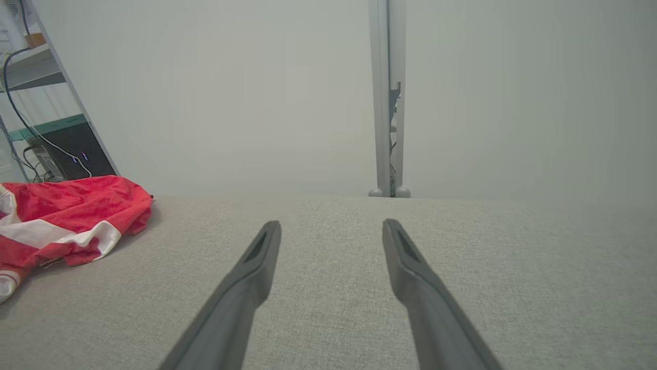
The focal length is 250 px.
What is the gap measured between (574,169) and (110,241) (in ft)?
2.953

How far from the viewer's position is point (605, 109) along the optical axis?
0.489m

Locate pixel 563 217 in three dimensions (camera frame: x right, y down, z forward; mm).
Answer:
(300, 42, 310)

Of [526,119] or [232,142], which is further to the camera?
[232,142]

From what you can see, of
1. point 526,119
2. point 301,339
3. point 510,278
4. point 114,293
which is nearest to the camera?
point 301,339

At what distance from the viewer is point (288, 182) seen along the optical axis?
0.772m

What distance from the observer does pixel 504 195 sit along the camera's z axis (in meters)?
0.633

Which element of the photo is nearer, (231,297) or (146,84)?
(231,297)

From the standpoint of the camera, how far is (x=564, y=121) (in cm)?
52.2

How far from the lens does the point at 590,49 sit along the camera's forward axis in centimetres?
45.2

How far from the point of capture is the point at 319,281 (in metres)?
0.249

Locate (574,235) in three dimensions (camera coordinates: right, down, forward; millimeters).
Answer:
(279, 57, 275)

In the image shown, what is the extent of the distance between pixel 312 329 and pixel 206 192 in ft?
2.617

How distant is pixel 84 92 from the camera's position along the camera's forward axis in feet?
2.642

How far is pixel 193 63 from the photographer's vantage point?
2.193 ft

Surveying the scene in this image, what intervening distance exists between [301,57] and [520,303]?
0.604 metres

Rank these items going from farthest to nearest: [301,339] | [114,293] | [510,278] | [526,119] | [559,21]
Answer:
[526,119], [559,21], [114,293], [510,278], [301,339]

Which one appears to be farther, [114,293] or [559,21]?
[559,21]

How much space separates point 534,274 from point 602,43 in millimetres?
523

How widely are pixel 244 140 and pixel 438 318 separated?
74.9cm

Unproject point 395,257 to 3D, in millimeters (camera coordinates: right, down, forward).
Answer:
(23, 25, 86)

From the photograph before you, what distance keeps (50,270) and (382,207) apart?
18.59 inches

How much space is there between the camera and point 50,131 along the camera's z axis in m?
1.080
